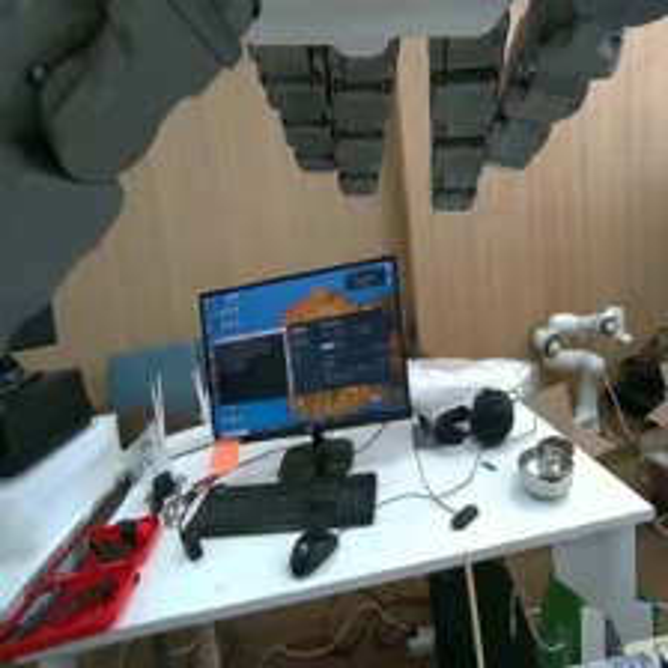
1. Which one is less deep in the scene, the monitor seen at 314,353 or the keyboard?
the keyboard
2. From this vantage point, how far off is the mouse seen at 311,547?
78.5 centimetres
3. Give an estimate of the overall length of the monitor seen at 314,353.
54.2 centimetres
